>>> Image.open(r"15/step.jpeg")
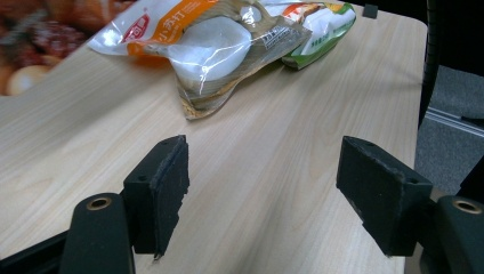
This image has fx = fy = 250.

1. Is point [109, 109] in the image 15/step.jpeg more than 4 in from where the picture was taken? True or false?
true
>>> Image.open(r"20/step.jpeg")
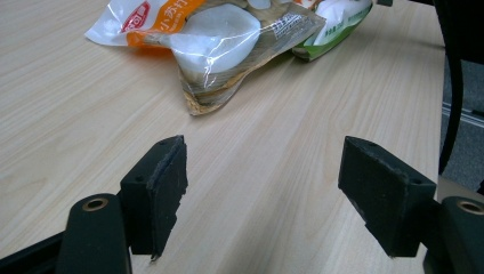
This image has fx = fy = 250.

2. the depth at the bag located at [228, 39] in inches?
8.2 in
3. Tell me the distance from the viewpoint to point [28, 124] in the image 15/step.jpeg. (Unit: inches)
8.4 in
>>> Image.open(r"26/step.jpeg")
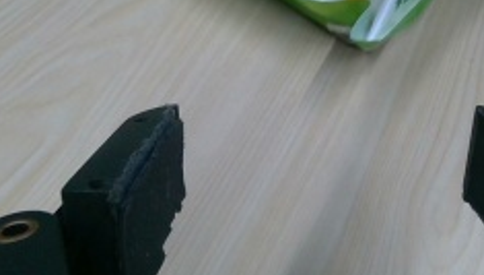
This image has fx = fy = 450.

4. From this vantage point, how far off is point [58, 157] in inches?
7.5 in
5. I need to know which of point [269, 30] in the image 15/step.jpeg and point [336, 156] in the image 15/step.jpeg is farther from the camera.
point [269, 30] in the image 15/step.jpeg
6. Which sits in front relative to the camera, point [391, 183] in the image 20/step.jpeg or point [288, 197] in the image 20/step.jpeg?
point [391, 183] in the image 20/step.jpeg
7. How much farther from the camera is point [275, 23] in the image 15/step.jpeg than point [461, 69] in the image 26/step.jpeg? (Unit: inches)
1.6 in
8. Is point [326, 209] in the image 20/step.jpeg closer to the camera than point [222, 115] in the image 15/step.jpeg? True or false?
true
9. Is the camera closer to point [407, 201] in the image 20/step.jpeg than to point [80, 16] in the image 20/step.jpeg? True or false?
true
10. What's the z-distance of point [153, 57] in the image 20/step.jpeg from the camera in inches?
10.1 in
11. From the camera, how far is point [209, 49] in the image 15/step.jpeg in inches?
9.0 in
